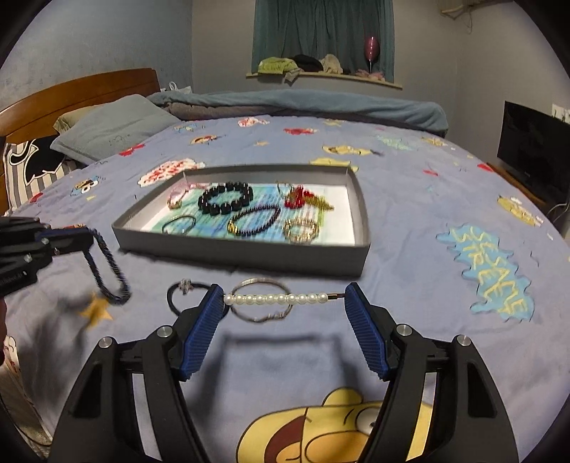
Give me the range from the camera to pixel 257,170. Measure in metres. 0.341 metres
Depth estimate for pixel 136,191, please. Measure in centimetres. 37.3 centimetres
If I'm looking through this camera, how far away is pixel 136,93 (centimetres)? 112.1 centimetres
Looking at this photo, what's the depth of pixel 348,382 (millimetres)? 107 millimetres
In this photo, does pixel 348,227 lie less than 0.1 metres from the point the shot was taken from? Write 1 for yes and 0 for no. 0
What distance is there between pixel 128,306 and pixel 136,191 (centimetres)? 30.7 centimetres
